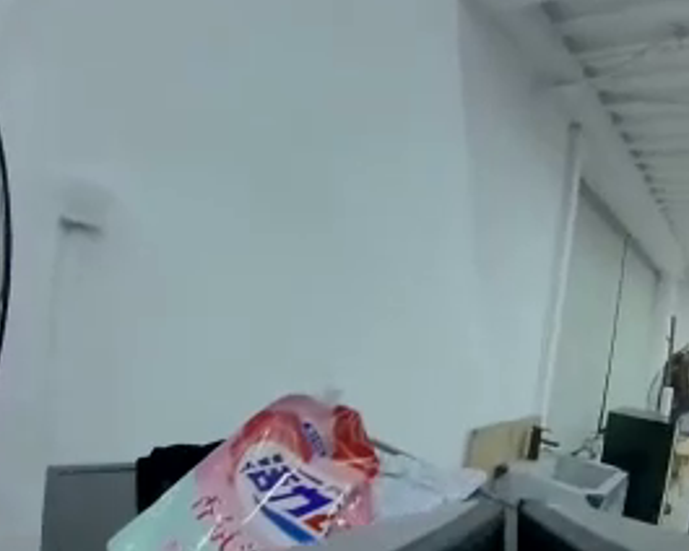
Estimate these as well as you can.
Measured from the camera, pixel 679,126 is 1791 millimetres away.
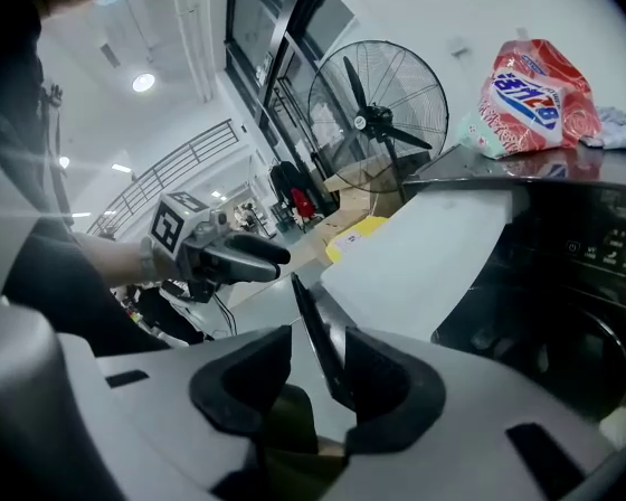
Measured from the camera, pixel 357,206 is 1429 millimetres away.
